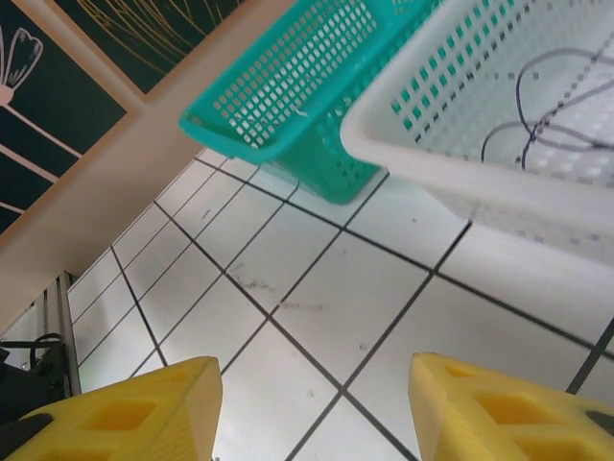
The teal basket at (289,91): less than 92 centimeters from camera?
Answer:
Yes.
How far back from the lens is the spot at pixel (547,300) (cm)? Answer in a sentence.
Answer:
The z-distance from the camera to the spot at pixel (547,300) is 21.0 centimeters.
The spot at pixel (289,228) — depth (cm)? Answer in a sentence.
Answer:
The camera sees the spot at pixel (289,228) at a depth of 38.2 centimeters.
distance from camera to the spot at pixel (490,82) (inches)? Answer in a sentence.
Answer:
The z-distance from the camera to the spot at pixel (490,82) is 11.0 inches.
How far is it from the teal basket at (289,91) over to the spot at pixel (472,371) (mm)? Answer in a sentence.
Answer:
The direct distance between the teal basket at (289,91) and the spot at pixel (472,371) works out to 477 millimeters.
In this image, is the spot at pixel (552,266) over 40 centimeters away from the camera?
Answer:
No.
